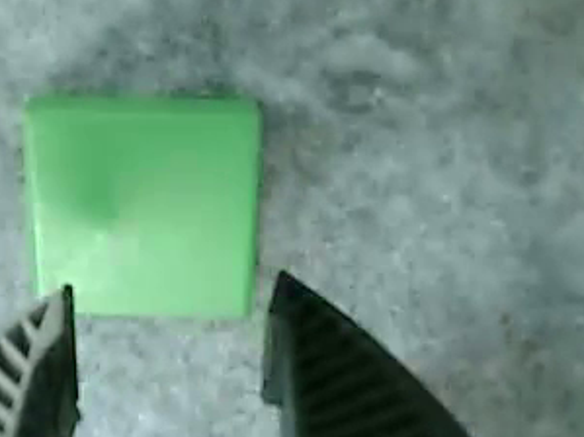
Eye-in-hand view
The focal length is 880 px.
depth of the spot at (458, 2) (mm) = 137
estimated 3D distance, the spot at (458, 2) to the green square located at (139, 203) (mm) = 57
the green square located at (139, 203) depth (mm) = 135
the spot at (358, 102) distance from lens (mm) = 142
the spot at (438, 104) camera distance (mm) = 144
